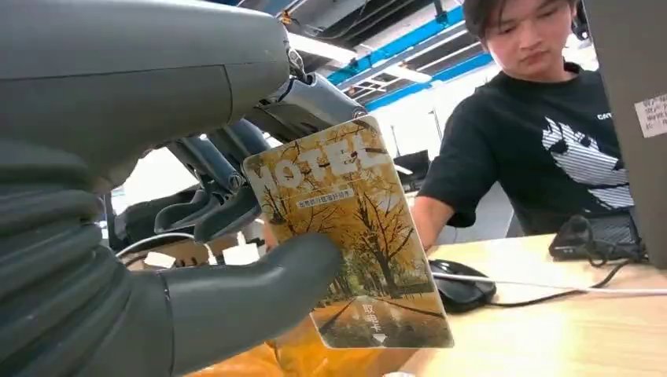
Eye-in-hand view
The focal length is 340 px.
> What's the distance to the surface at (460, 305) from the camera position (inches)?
13.1 inches
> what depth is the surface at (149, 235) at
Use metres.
0.782 metres
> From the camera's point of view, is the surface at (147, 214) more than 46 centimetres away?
Yes
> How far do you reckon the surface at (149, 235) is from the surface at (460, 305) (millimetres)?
708 millimetres
